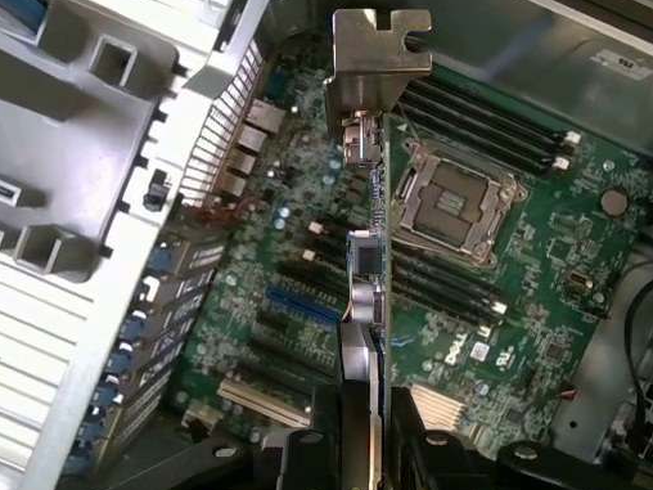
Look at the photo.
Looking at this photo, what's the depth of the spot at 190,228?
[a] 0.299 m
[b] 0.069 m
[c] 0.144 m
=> a
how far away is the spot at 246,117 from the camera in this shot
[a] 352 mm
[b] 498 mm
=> a
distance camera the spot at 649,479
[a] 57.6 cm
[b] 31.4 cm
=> b
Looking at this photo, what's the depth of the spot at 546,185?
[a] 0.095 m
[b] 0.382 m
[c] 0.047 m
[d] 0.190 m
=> b
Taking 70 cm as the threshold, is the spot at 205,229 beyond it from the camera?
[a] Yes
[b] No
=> b
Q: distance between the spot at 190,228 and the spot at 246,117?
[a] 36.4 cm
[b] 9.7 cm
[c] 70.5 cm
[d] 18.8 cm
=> b
